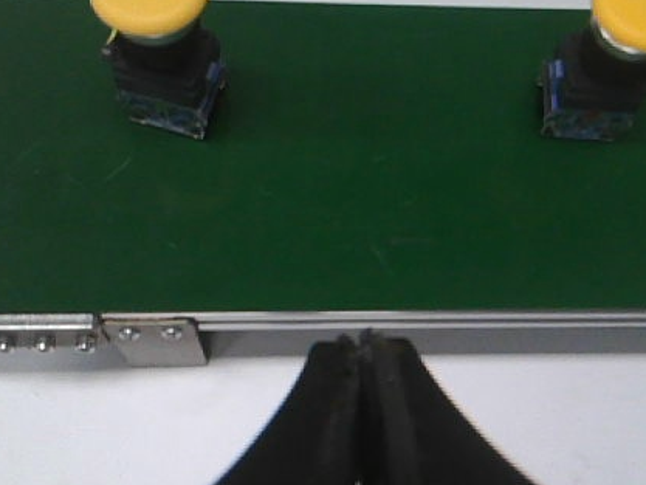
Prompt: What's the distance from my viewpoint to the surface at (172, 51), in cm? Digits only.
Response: 27.4

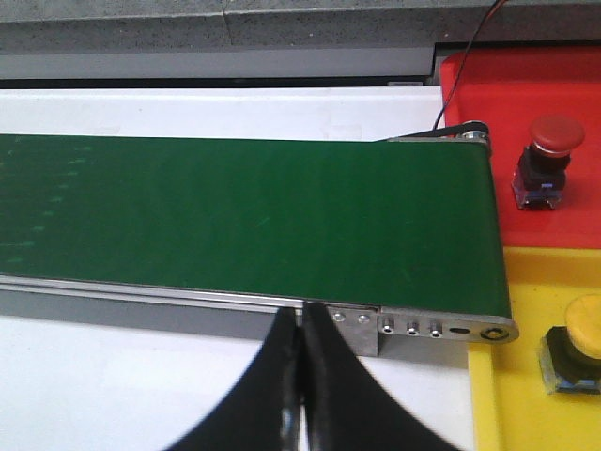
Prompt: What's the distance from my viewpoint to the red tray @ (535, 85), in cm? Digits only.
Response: 49.7

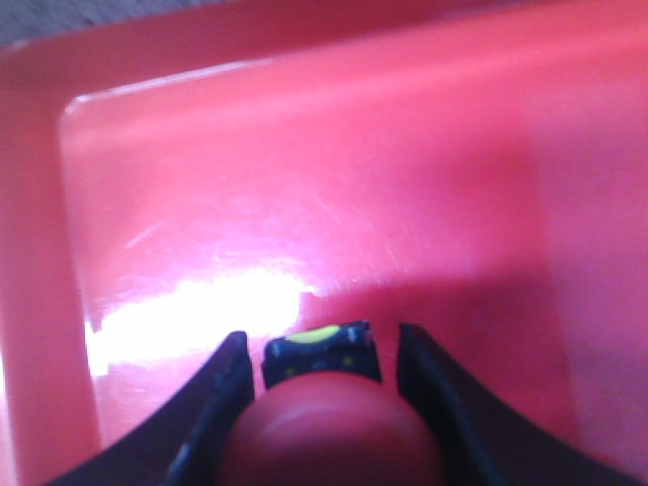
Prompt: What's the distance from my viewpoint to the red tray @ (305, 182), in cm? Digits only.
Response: 18.3

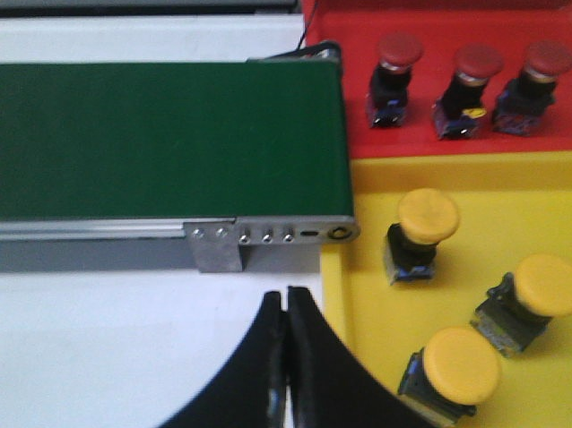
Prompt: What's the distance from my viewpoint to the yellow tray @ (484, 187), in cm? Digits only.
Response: 37.3

